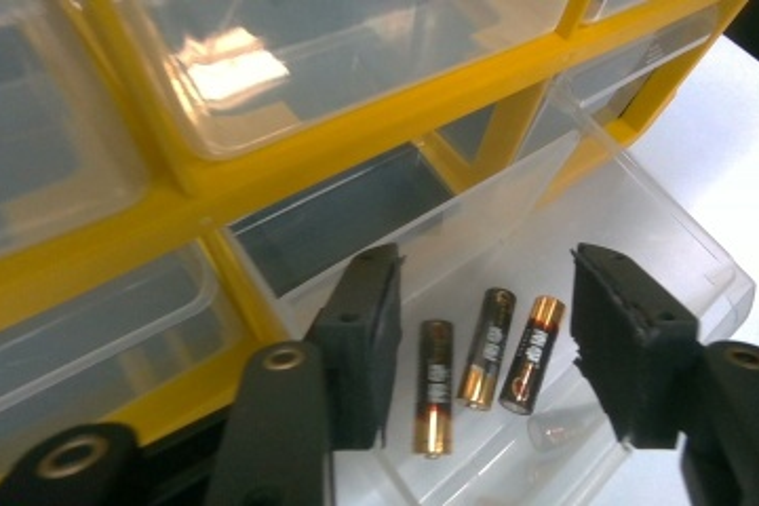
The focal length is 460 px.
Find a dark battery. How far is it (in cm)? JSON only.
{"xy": [435, 351], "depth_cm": 17.7}
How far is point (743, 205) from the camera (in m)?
0.30
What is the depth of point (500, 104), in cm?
18.4
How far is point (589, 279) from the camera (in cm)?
9.4
